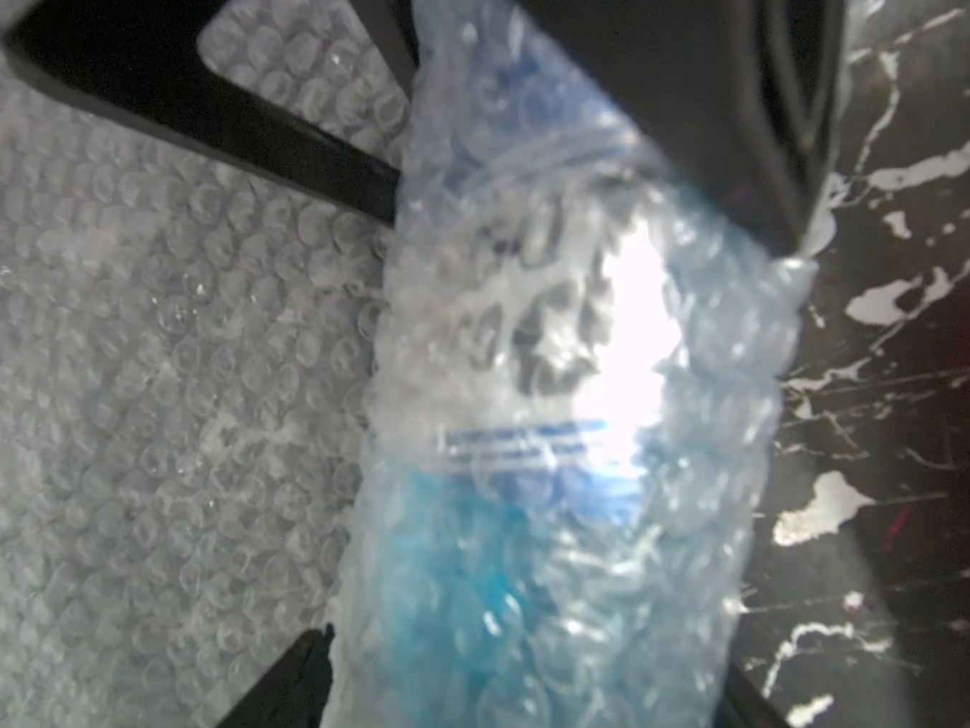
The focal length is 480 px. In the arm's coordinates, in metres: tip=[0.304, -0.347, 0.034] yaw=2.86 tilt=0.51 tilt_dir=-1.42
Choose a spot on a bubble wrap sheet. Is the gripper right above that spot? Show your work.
Bubble wrap sheet: at (117, 309)
Where the gripper would land: (526, 603)
Gap right in the picture ~ -0.117 m
Gap up in the picture ~ 0.070 m
Picture right, in the arm's axes = (cos(yaw), sin(yaw)) = (cos(2.86), sin(2.86)) = (-0.961, 0.278)
Picture up, in the arm's axes = (-sin(yaw), cos(yaw)) = (-0.278, -0.961)
Move = gap right * picture right + gap up * picture up = -0.117 * (-0.961, 0.278) + 0.070 * (-0.278, -0.961) = (0.093, -0.100) m
New position = tip + move = (0.304, -0.347) + (0.093, -0.100) = (0.397, -0.447) m
Distance to move = sqrt(0.093**2 + (-0.100)**2) = 0.137 m
Lined up (within 0.02 m)? 0.137 >= 0.02, so no
